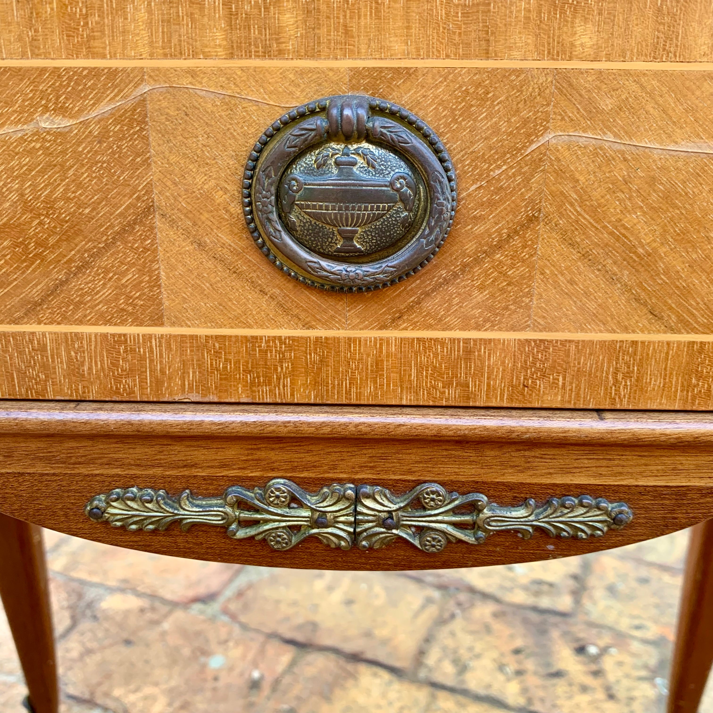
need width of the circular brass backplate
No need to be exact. Somewhere near 6 cm.
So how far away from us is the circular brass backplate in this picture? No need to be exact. It's 29 cm away.
